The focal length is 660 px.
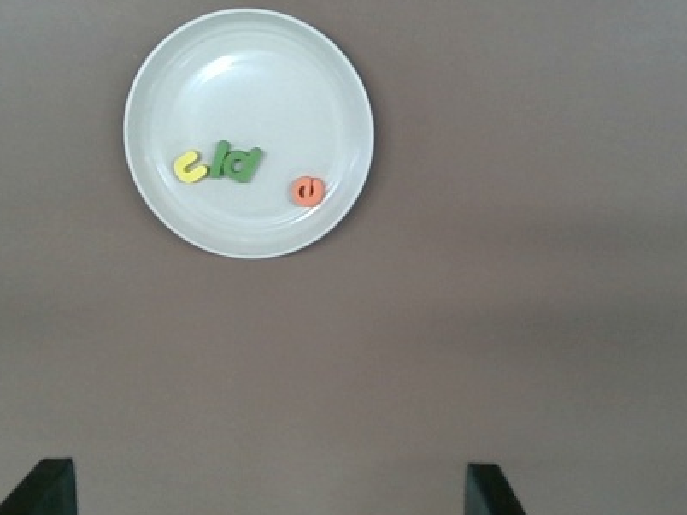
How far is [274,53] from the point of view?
0.52 meters

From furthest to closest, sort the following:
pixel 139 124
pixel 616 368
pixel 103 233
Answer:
pixel 616 368 > pixel 103 233 > pixel 139 124

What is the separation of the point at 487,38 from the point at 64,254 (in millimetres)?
401

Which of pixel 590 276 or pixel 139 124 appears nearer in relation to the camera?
pixel 139 124

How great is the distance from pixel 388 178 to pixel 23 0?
1.077 ft

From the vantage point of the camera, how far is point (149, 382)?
605 mm

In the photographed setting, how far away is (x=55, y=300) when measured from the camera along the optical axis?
582mm

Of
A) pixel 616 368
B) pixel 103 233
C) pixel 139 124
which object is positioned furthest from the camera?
pixel 616 368

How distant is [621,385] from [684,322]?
0.08m

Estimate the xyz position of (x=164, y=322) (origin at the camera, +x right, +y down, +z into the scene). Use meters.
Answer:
(-0.160, 0.058, 0.589)

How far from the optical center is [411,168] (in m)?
0.55

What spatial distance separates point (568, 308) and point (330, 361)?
215mm

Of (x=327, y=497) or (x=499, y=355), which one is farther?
(x=327, y=497)

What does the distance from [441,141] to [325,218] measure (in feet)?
0.38

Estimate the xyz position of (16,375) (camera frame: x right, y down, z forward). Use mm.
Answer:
(-303, 109, 602)

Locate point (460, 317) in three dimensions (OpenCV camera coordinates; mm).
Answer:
(103, 53, 591)

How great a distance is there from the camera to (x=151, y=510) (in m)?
0.64

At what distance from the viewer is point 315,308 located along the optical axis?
0.59 meters

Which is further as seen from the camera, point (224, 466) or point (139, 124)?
point (224, 466)

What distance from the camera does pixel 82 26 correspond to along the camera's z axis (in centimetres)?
51.7

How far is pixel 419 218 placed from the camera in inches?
22.28

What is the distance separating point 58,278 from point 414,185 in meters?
0.32

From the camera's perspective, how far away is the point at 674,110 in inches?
21.44
